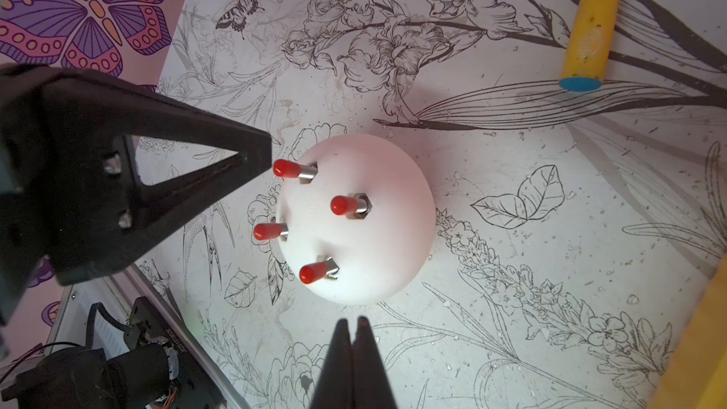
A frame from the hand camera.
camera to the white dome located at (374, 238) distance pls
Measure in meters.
0.173
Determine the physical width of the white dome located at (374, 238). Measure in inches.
4.1
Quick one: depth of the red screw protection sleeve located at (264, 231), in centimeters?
17.8
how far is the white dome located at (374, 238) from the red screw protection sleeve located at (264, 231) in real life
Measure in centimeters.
6.6
